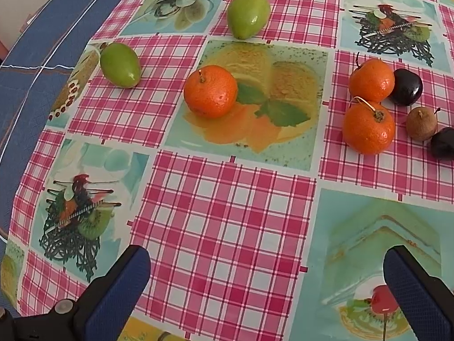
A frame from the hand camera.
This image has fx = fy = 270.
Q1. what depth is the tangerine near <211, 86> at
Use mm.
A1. Roughly 185 mm from the viewpoint.

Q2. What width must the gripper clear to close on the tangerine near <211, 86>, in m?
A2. It measures about 0.040 m.

